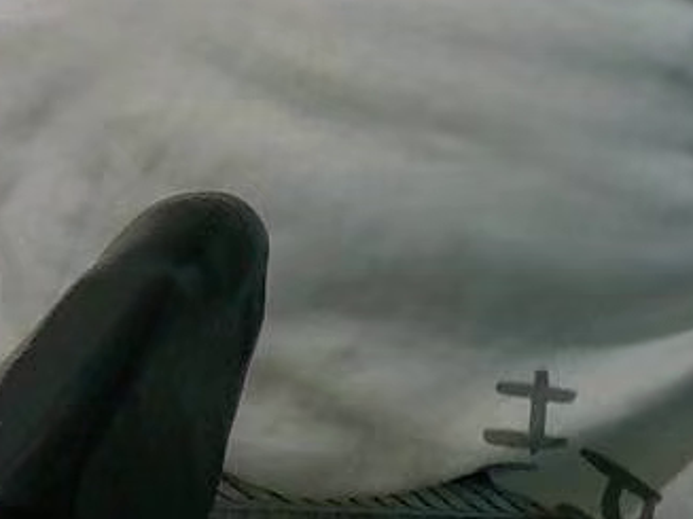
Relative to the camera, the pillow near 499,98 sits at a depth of 7.1 in.
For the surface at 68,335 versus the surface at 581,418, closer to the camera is the surface at 68,335.
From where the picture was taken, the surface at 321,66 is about 7.5 in away.
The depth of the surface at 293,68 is 7.6 in.
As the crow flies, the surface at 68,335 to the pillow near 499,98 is 5.0 in.
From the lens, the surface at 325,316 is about 7.7 in away.
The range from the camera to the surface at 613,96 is 6.9 in.
